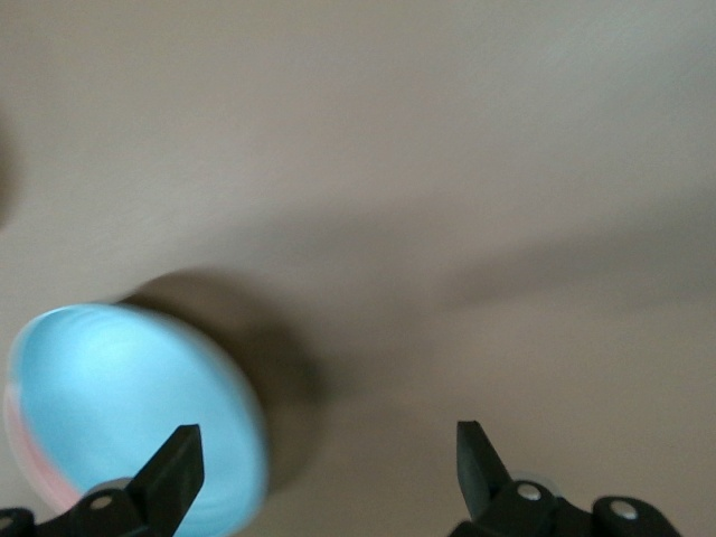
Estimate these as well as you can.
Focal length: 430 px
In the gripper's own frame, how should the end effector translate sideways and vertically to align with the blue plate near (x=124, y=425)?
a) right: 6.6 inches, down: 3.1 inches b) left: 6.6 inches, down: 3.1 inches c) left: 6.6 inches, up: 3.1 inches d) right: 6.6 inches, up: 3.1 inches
b) left: 6.6 inches, down: 3.1 inches
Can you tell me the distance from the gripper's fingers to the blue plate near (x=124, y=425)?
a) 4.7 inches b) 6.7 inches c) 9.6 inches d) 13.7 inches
c) 9.6 inches
